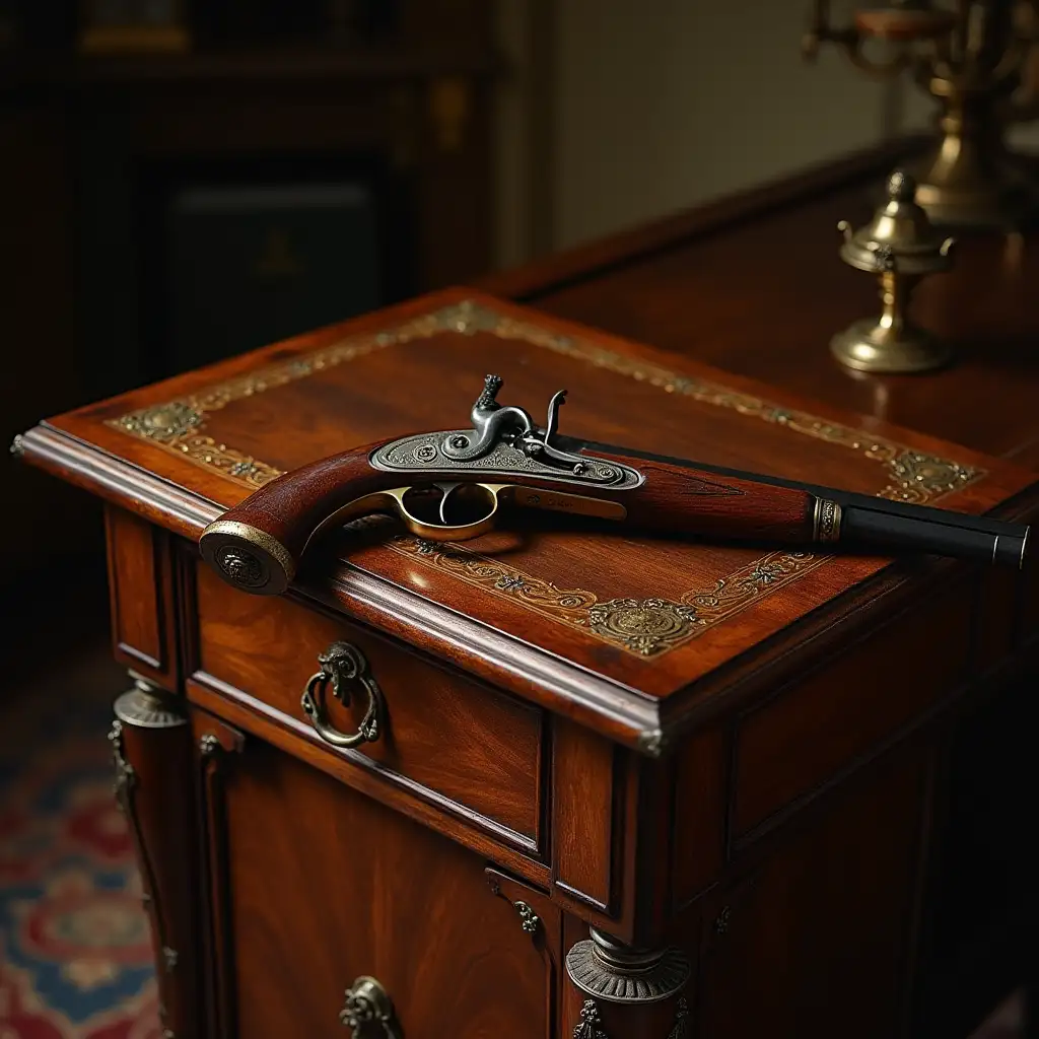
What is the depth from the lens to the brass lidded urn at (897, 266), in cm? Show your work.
Opposite edges: (898, 170), (887, 374)
Real span parallel to the image plane ≈ 12.2 cm
Apparent span = √((898 − 887)² + (374 − 170)²) = 204 px
Focal length ≈ 2730 px
Distance = focal length × real span ÷ apparent span = 2730 × 12.2 ÷ 204 = 163.3 cm
